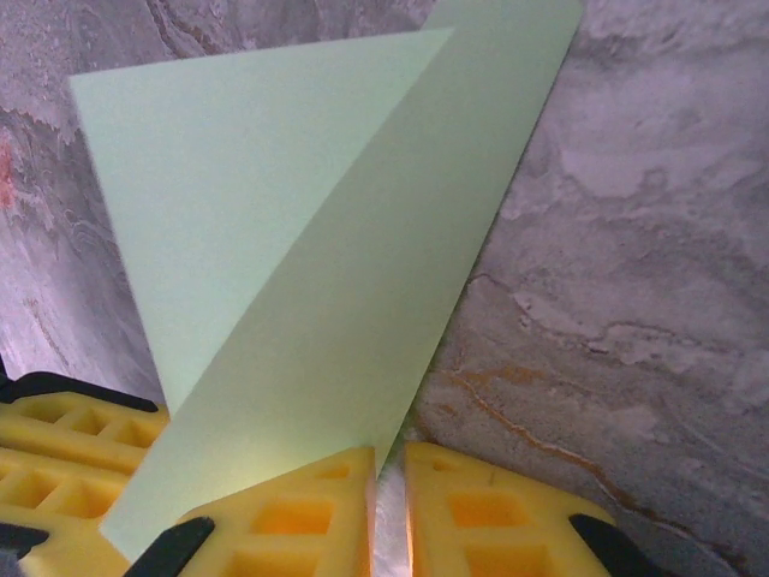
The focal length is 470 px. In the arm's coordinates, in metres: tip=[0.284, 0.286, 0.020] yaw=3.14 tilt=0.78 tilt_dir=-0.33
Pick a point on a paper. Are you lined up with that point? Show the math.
Paper: at (362, 247)
Spot straight below the gripper: (404, 458)
Offset right in the image ≈ 0.002 m
Offset up in the image ≈ 0.045 m
Image right, in the arm's axes = (cos(yaw), sin(yaw)) = (cos(3.14), sin(3.14)) = (-1.000, 0.002)
Image up, in the arm's axes = (-sin(yaw), cos(yaw)) = (-0.002, -1.000)
Move = offset right × image right + offset up × image up = 0.002 × (-1.000, 0.002) + 0.045 × (-0.002, -1.000) = (-0.002, -0.045) m
Goal = tip + move = (0.284, 0.286) + (-0.002, -0.045) = (0.282, 0.241) m
Distance to move = √((-0.002)² + (-0.045)²) = 0.045 m
Lined up (within 0.02 m)? 0.045 ≥ 0.02, so no
